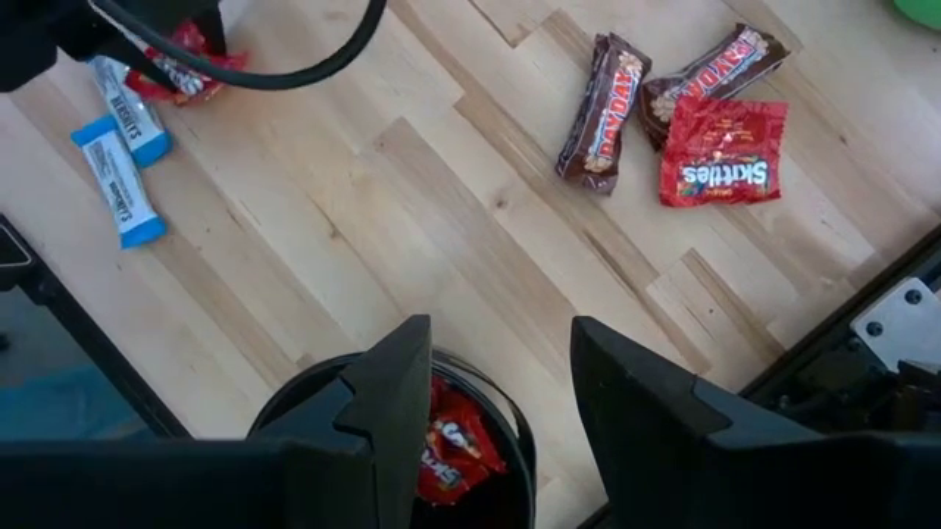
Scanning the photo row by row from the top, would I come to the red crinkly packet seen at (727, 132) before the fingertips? yes
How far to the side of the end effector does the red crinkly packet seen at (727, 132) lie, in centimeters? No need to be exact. right: 16 centimeters
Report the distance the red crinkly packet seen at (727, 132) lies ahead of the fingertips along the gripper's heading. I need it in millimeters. 224 millimeters
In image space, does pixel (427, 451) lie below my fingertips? yes
